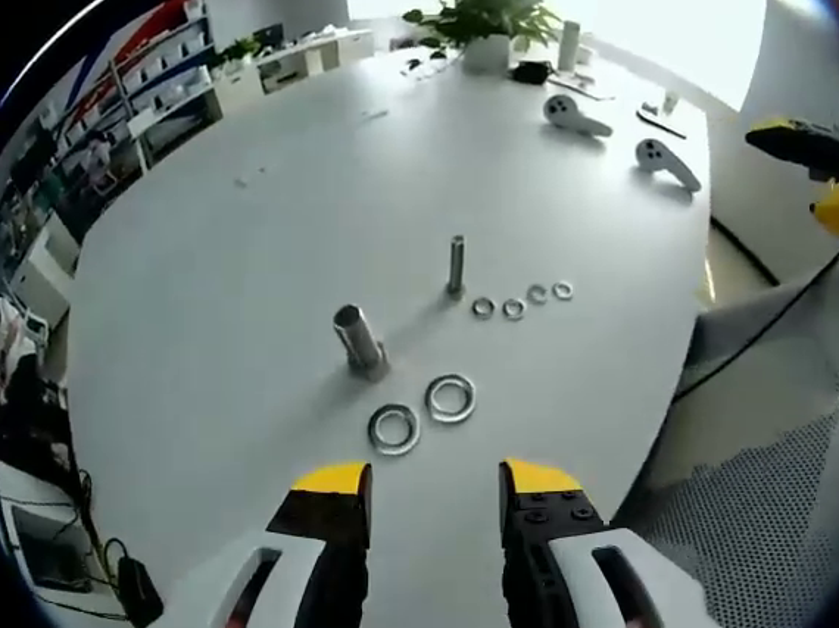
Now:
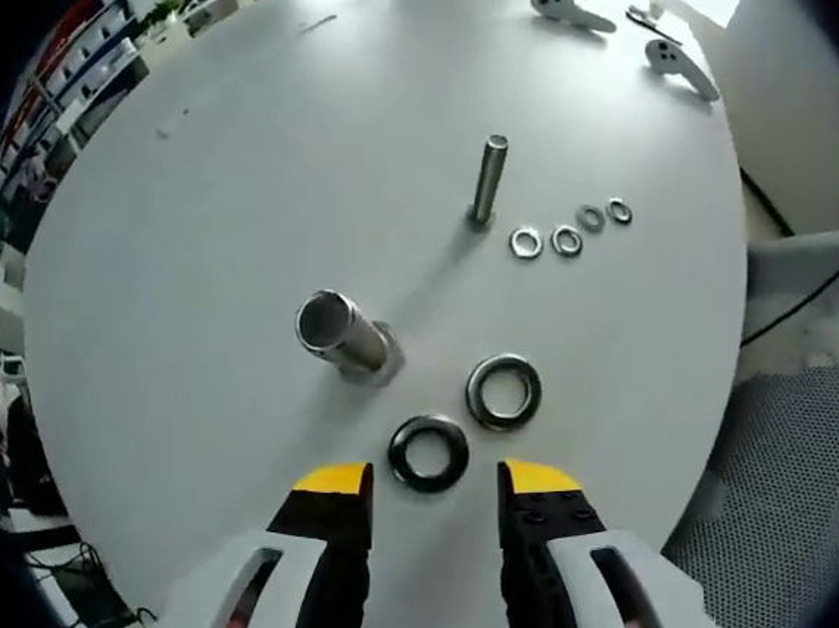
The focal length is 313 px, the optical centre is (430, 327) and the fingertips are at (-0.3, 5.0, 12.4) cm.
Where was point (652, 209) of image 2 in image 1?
[597, 289]
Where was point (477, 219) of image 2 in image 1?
[451, 289]
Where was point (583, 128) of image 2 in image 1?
[565, 221]
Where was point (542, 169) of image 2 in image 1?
[514, 254]
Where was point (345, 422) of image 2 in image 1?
[338, 409]
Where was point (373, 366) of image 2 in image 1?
[368, 366]
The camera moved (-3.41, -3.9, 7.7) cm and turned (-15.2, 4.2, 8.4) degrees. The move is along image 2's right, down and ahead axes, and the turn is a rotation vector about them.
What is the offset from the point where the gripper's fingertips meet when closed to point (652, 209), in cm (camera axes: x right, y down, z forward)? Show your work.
In image 1: (597, 289)
Lens distortion: too large to triangulate
Estimated depth ≈ 16.8 cm
Right of the camera ≈ 15.7 cm
Down from the camera ≈ -8.3 cm
From the fingertips = (right, down, depth) − fingertips = (15.7, -8.3, 16.8) − (-0.3, 5.0, 12.4) = (16.0, -13.3, 4.4) cm
Between the fingers? no
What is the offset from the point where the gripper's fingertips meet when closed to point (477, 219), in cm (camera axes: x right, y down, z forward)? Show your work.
In image 1: (451, 289)
Lens distortion: small
With the camera's turn undone = (451, 289) rotated by (15.2, -4.2, -8.4) degrees = (416, 199)
Shift in x = 416 − 477 = -61 px
Pixels from centre = 416 − 430 = -14 px
Depth = (focal length × move right − pixels from centre × move ahead) ÷ shift = (313 × (-3.41) − (-14) × 7.7) ÷ (-61) = (-1067.33 − (-107.8)) ÷ (-61) = -959.53 ÷ (-61) = 15.7 cm
Right of the camera ≈ 2.5 cm
Down from the camera ≈ -5.7 cm
From the fingertips = (right, down, depth) − fingertips = (2.5, -5.7, 15.7) − (-0.3, 5.0, 12.4) = (2.8, -10.7, 3.3) cm
Between the fingers? no
